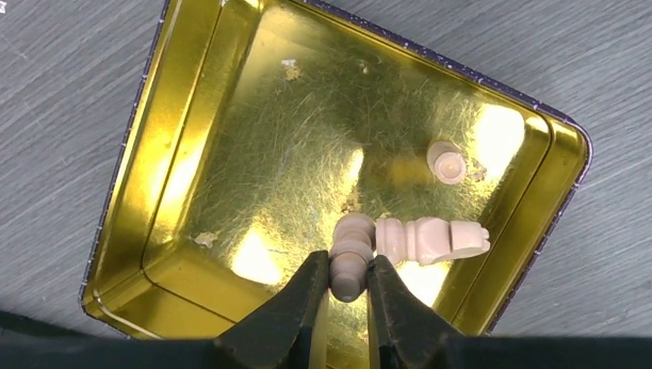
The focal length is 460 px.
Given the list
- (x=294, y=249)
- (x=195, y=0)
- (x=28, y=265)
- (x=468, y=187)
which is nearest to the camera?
(x=195, y=0)

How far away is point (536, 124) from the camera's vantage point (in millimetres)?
210

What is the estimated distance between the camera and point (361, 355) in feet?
0.82

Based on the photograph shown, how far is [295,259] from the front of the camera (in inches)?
9.66

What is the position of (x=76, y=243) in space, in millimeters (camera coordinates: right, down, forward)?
(-143, 34, 272)

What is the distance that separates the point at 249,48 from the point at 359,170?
0.258 ft

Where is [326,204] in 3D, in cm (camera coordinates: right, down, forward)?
(0.1, 1.0, 23.6)

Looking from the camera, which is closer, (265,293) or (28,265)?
(265,293)

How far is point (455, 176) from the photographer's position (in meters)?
0.19

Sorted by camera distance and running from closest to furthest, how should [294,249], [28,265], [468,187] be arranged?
1. [468,187]
2. [294,249]
3. [28,265]

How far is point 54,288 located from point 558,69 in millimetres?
301

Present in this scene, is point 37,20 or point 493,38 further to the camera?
point 37,20

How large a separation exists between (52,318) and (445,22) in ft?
0.92

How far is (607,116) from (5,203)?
12.78 inches

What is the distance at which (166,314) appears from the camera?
24.1 cm

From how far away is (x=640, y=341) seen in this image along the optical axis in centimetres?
3.2

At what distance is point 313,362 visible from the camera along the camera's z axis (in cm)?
8.5

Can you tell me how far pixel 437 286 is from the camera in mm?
236

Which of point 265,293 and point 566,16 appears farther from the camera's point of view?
point 265,293

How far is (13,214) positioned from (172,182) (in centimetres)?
10.5

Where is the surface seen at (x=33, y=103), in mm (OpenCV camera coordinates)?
(-156, -43, 258)

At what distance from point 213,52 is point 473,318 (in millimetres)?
177

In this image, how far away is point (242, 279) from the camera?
25.4 centimetres
